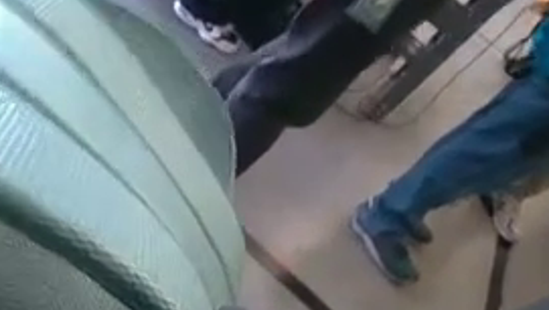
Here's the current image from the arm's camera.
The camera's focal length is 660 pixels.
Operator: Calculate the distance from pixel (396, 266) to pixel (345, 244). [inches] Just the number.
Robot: 7.0
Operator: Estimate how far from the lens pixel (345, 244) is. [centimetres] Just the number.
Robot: 209.9
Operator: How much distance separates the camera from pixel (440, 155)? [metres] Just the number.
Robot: 2.190
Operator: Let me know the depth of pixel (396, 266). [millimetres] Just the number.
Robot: 2138
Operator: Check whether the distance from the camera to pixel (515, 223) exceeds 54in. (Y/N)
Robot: Y.
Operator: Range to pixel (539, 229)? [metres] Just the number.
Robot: 3.192
